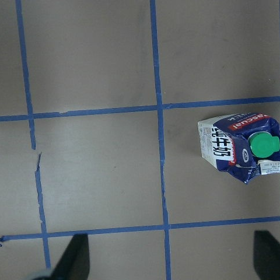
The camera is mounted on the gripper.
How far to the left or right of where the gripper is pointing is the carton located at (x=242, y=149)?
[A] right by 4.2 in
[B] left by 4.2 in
[A] right by 4.2 in
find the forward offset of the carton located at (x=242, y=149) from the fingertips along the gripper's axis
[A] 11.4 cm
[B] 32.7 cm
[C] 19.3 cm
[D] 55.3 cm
[C] 19.3 cm
